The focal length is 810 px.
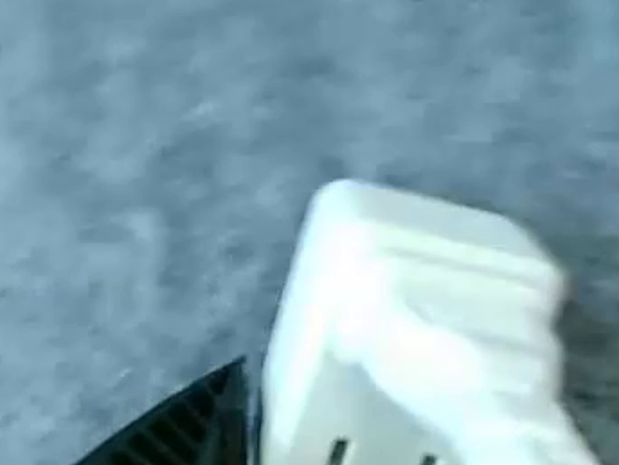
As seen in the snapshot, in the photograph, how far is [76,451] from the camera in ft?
0.420

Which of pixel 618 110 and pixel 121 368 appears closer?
pixel 618 110

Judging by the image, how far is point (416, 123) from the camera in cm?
10.3

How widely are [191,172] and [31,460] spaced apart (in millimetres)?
58

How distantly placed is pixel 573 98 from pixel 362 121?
25 mm

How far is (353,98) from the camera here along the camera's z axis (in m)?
0.103

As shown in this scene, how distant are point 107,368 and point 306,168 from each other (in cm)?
4.5

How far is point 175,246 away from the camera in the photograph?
0.114 metres

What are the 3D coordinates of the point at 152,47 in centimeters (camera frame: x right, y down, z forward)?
(-2.0, -2.4, 10.7)

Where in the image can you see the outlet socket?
[380,386]

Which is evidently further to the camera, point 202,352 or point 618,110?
point 202,352

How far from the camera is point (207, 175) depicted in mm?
110

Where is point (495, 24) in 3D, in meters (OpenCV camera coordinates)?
(0.022, -0.024, 0.097)

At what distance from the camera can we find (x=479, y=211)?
10.4 cm

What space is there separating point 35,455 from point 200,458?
0.129ft

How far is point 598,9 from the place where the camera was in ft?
0.311

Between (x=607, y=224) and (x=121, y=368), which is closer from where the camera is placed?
(x=607, y=224)

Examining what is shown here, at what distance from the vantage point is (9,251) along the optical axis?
0.120m
